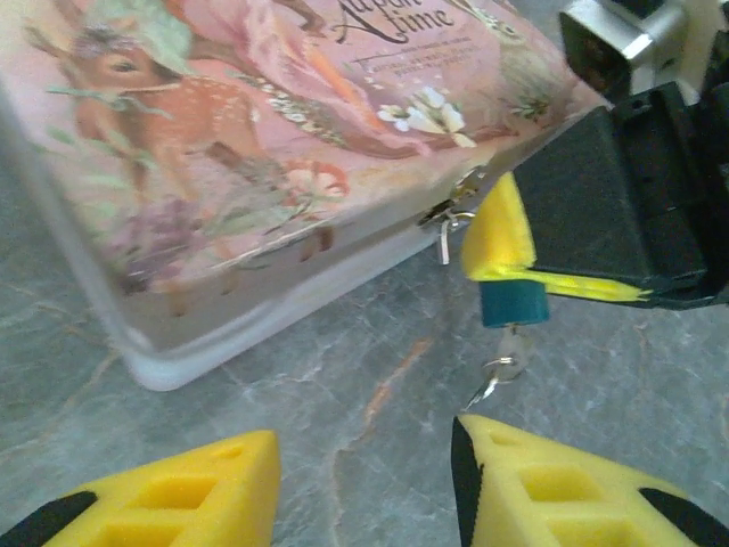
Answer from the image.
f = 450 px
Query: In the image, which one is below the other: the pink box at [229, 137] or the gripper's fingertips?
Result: In the image, the gripper's fingertips are below the pink box at [229, 137].
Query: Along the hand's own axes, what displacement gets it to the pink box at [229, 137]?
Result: It's 38 mm left, 53 mm up and 57 mm forward.
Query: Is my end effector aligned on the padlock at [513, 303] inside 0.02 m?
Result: no
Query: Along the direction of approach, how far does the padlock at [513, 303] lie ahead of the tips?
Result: Around 72 mm forward.
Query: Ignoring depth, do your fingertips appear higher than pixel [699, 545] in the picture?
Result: Yes.
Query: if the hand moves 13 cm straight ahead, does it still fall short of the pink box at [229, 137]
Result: no
